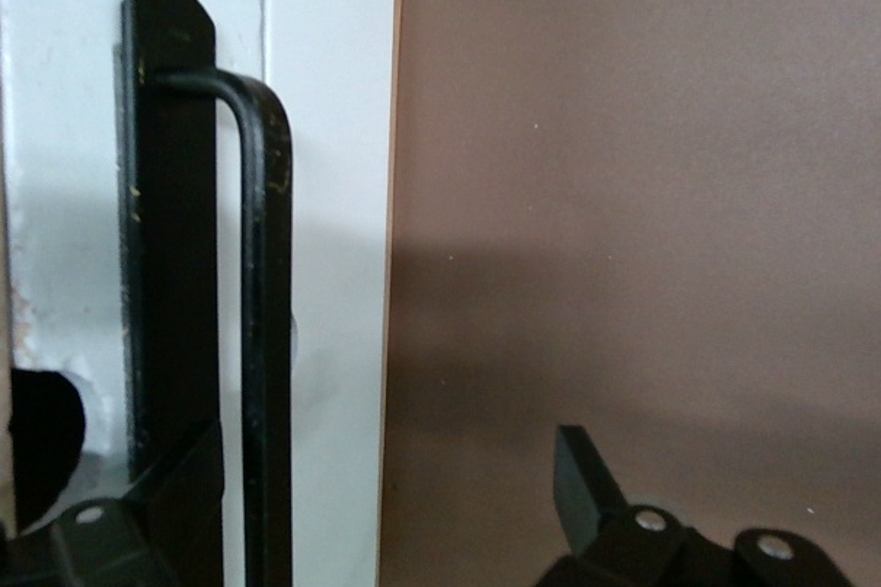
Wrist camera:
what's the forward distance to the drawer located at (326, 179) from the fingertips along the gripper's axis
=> Approximately 7.3 centimetres.
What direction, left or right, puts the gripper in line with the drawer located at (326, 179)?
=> Left.
